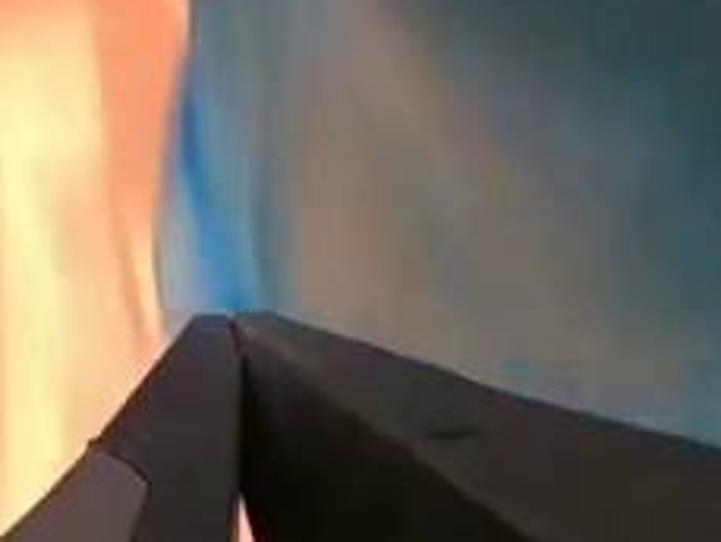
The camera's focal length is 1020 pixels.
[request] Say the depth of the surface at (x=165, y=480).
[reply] About 7.1 centimetres.
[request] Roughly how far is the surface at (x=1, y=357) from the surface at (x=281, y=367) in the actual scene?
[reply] It comes to 33.7 centimetres.
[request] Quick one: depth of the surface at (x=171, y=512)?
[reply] I'd estimate 6.7 centimetres.
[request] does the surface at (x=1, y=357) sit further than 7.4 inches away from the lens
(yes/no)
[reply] Yes
